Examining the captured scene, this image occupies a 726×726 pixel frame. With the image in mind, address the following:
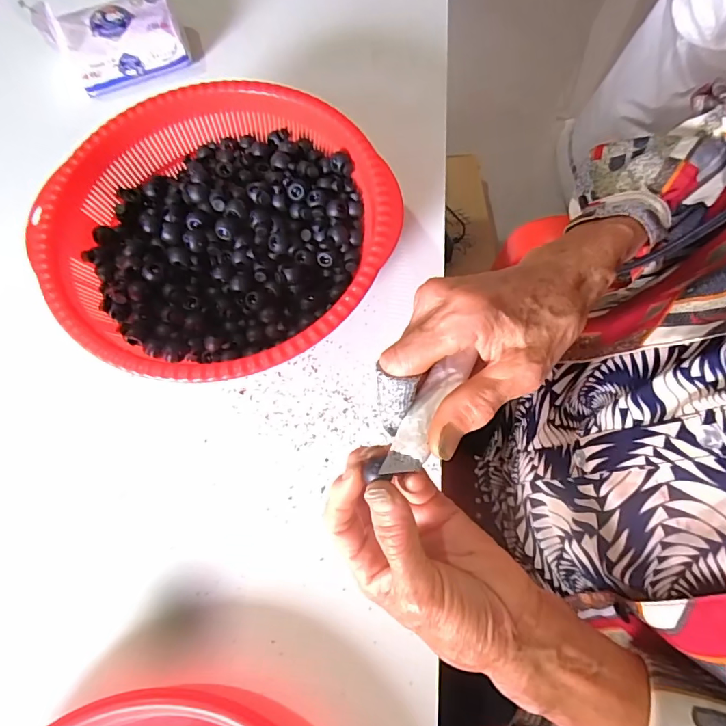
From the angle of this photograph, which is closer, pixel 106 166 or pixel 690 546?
pixel 690 546

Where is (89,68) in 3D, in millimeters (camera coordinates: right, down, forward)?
(-258, -278, 438)

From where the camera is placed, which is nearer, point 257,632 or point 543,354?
point 543,354

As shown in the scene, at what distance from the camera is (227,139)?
0.380 metres

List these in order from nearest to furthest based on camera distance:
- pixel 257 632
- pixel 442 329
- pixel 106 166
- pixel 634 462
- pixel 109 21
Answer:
1. pixel 442 329
2. pixel 634 462
3. pixel 257 632
4. pixel 106 166
5. pixel 109 21

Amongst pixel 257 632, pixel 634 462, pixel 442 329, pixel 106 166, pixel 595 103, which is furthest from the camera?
pixel 595 103

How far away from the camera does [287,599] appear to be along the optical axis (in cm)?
31.7

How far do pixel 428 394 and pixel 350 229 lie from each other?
0.158m

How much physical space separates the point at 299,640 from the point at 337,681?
0.112 feet

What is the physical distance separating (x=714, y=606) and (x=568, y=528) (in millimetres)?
115

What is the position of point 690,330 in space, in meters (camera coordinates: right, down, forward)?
(0.159, -0.016, 0.225)

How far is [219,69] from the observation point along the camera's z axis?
48.3 cm

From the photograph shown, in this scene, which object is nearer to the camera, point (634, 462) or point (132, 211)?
point (634, 462)

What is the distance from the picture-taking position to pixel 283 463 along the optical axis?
1.137ft

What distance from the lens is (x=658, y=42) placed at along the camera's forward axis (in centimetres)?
71.3

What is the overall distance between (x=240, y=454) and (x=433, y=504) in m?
0.157

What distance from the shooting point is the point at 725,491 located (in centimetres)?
22.0

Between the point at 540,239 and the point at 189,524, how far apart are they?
1.264 feet

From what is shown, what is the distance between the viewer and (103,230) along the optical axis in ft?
1.137

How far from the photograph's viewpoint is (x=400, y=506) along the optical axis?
0.749 feet

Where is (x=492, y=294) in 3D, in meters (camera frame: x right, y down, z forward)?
(0.062, -0.033, 0.221)

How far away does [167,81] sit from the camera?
18.55 inches

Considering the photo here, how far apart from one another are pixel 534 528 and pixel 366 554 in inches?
6.33
